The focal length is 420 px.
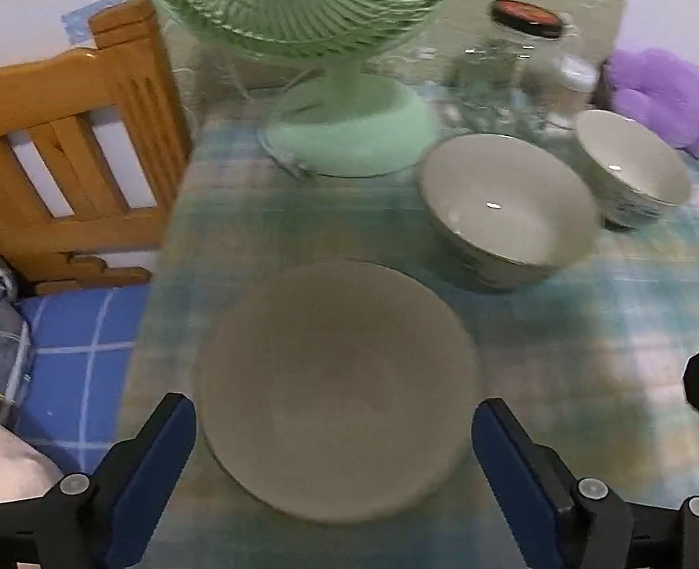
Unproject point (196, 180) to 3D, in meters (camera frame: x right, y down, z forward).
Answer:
(-0.139, -0.095, 0.359)

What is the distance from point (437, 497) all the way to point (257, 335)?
0.13 m

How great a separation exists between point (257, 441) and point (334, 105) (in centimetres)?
31.1

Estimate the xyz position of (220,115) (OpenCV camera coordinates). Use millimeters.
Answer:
(-141, -186, 424)

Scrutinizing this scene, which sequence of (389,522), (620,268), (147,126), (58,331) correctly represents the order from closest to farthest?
(389,522)
(620,268)
(147,126)
(58,331)

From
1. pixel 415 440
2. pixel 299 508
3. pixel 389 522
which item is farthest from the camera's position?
pixel 389 522

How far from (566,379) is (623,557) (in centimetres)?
22.0

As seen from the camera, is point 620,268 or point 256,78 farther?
point 256,78

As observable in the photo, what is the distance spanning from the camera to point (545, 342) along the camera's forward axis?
265mm

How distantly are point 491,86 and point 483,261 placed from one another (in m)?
0.21

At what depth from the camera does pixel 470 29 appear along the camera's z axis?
409 mm

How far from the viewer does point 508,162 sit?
0.29 m

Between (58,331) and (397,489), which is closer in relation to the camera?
(397,489)

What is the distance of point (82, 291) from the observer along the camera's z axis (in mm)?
646

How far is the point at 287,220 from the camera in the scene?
0.33m

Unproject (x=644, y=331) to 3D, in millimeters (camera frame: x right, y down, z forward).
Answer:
(229, 36, 269)

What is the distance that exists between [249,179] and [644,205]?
33.2 cm

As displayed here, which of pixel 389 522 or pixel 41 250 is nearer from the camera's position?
pixel 389 522

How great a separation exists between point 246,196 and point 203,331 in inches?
5.13

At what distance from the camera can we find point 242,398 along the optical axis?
0.18 m

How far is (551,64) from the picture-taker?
31.3 centimetres

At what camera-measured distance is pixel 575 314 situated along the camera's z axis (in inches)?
10.96

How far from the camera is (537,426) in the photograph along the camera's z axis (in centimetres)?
23.2
